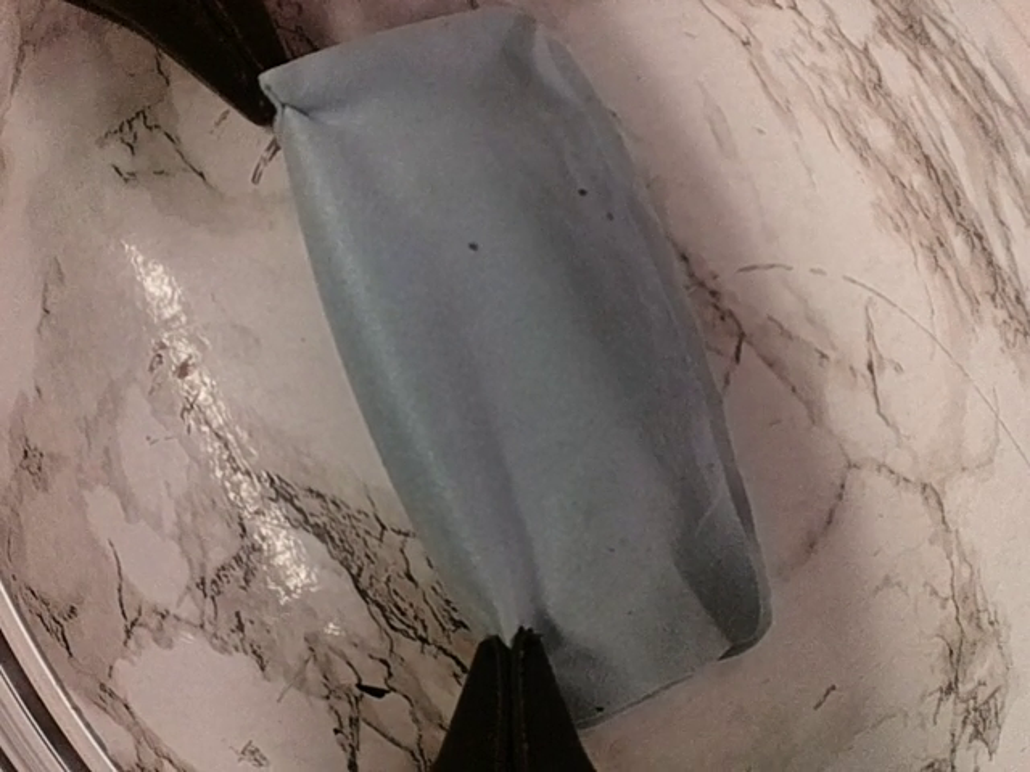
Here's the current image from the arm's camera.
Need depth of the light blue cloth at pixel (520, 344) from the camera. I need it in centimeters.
9.6 centimeters
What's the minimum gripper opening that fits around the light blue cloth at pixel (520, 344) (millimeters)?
62 millimeters
